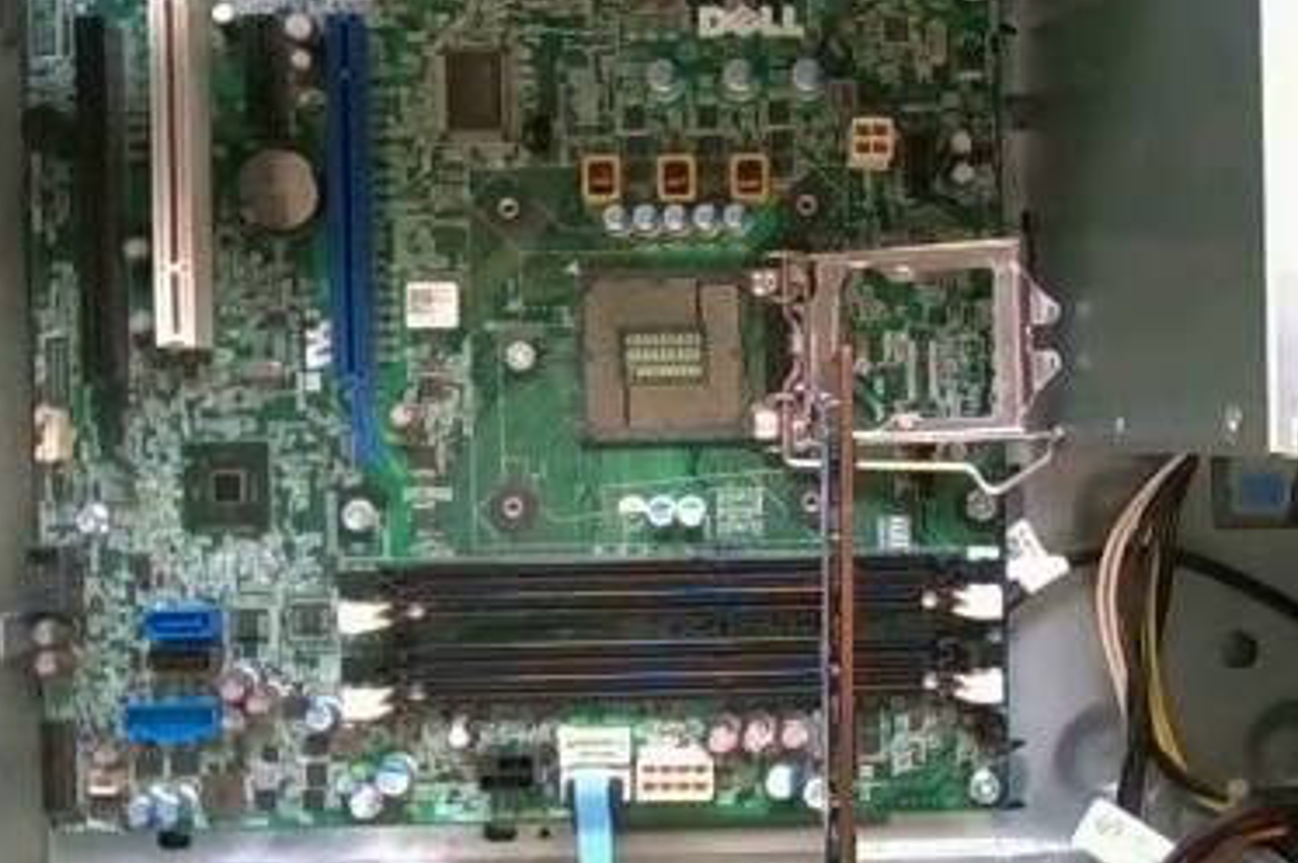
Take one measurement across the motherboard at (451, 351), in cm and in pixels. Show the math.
Actual size ~ 24.6 cm
Edges: (38, 339), (1029, 369)
Size in the image = sqrt((1029 - 38)**2 + (369 - 339)**2) = 991 px
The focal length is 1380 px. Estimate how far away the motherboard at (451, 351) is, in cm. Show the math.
Depth = focal length * actual size / size in the image = 1380 * 24.6 / 991 = 34.3 cm
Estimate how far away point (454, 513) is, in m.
0.348
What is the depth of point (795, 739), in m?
0.340
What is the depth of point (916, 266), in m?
0.334
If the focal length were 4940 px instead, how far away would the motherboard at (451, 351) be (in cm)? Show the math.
Depth = focal length * actual size / size in the image = 4940 * 24.6 / 991 = 122.6 cm
